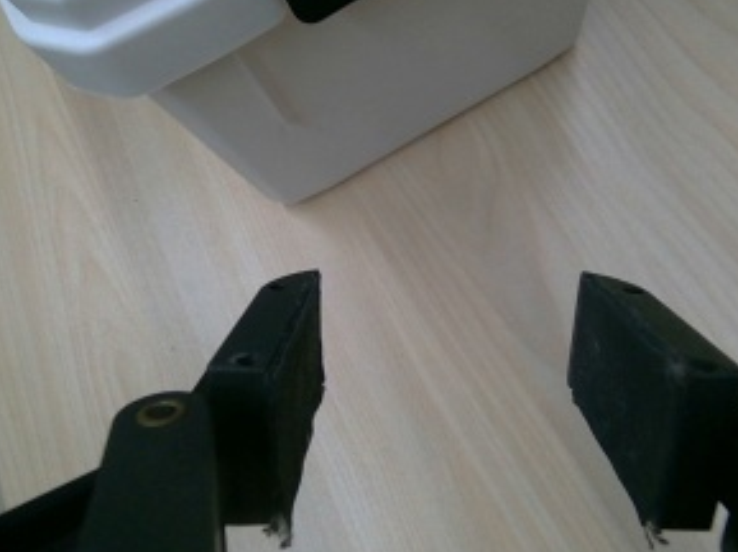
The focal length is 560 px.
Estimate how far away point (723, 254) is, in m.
0.22
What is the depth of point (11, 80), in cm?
29.6
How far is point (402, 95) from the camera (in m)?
0.21
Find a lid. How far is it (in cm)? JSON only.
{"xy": [128, 24], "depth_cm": 11.8}
